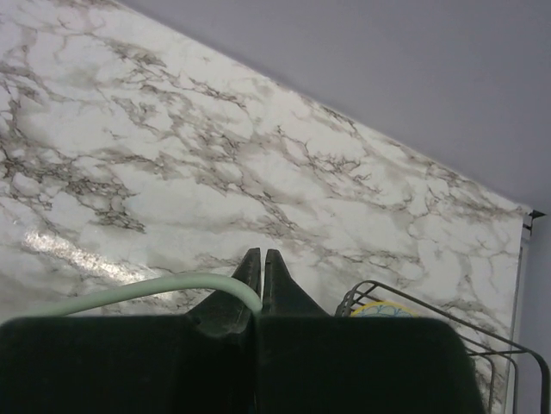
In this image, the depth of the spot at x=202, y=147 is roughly 51.2 cm.
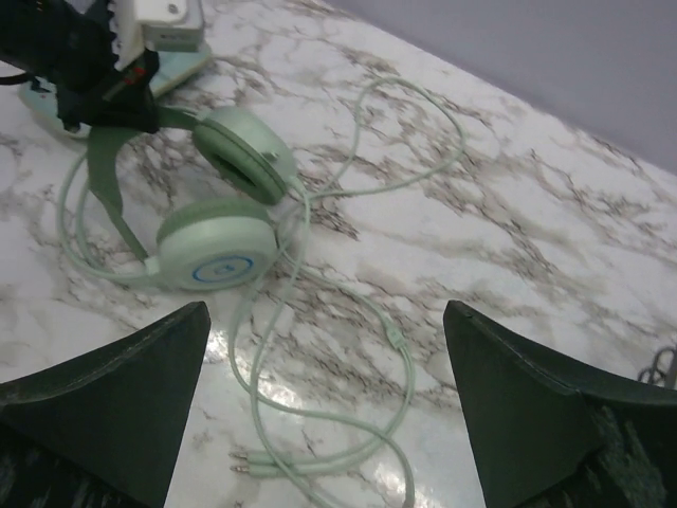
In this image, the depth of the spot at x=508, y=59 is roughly 55.2 cm.
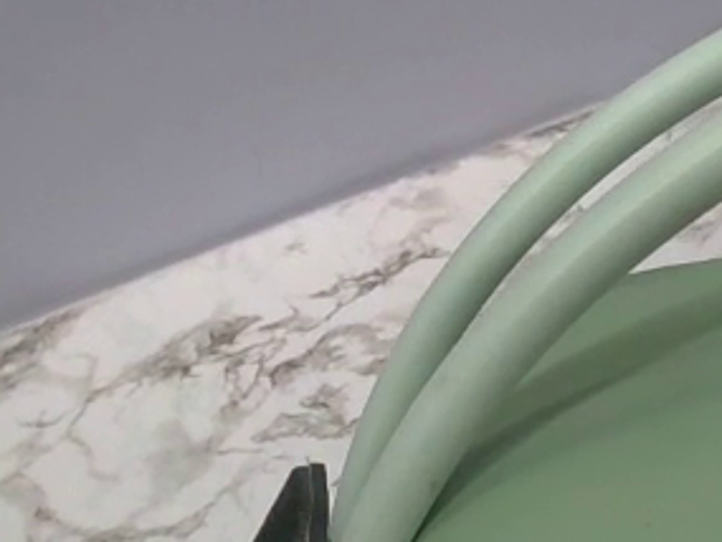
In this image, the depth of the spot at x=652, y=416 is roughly 8.3 cm.
